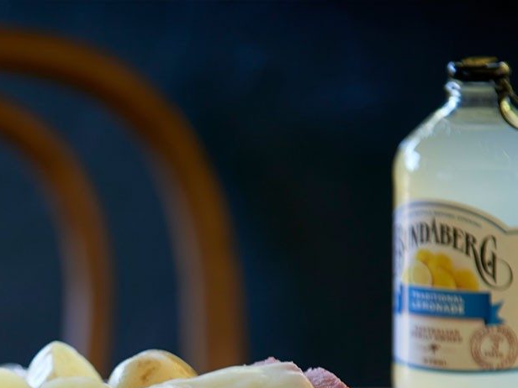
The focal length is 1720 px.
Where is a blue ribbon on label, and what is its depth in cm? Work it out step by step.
Pixel: (447, 303)
Opposite edges: (396, 296), (499, 311)
Size in the image = sqrt((499 - 396)**2 + (311 - 296)**2) = 104 px
True size ~ 5.6 cm
Depth = focal length * true size / size in the image = 1720 * 5.6 / 104 = 92.6 cm
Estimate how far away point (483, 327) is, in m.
0.918
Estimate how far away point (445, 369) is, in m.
0.929
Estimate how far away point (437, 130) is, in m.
0.953
